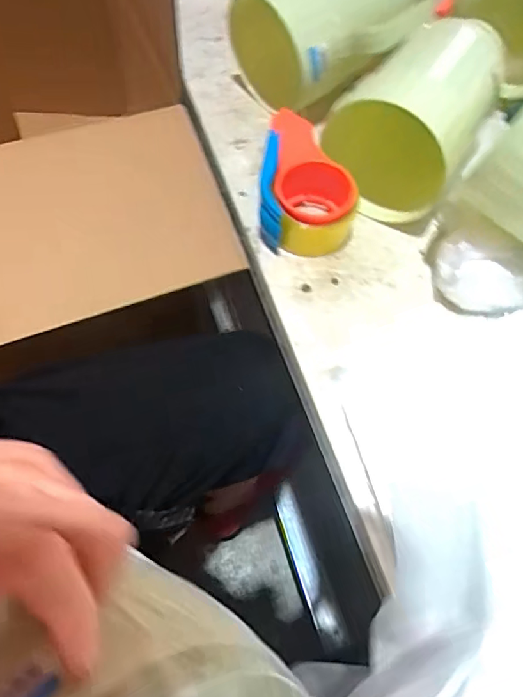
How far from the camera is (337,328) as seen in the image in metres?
0.497

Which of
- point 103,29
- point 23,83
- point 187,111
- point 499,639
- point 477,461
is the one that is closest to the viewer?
point 499,639

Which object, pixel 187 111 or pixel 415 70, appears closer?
pixel 415 70

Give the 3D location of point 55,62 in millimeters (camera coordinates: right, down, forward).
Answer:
(-429, -598, 1062)

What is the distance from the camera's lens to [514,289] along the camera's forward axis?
0.481 m

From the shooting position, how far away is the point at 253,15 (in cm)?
52.8

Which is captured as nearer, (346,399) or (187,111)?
(346,399)

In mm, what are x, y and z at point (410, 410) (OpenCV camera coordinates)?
(137, 57, 467)

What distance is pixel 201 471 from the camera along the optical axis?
44.6cm

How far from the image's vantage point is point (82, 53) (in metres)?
1.042

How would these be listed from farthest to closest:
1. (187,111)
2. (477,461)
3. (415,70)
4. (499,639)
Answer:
(187,111) > (415,70) > (477,461) > (499,639)

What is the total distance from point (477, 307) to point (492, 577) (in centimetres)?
24.2

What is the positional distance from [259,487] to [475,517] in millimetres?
485

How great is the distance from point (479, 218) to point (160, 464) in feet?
1.225

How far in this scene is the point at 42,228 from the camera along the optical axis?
22.62 inches

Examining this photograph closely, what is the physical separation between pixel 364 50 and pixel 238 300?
0.320 metres

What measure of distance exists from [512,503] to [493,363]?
131 millimetres

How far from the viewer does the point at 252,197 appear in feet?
1.875

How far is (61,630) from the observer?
0.168 metres

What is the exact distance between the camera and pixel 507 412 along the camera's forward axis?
46.0 cm

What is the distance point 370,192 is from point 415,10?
0.651 feet

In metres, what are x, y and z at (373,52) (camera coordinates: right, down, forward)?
(0.126, -0.334, 0.573)

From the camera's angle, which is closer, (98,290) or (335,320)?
(335,320)
